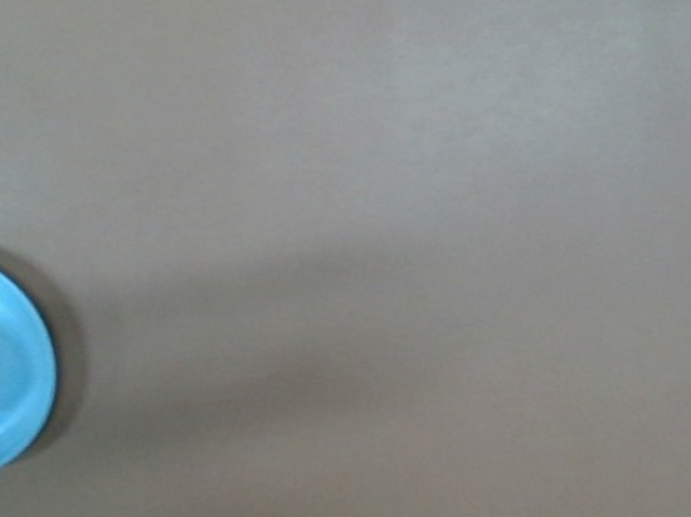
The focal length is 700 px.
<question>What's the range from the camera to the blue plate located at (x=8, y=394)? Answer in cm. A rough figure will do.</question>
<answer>about 60 centimeters</answer>
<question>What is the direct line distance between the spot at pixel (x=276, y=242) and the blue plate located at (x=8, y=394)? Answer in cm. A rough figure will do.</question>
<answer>about 26 centimeters</answer>
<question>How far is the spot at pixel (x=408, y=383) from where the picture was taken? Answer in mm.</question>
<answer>about 594 millimeters</answer>
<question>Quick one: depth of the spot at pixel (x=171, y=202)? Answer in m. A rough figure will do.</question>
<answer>about 0.59 meters</answer>
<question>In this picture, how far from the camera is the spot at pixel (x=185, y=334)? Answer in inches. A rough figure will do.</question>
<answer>about 24 inches</answer>
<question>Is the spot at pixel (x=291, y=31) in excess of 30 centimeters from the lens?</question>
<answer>yes</answer>
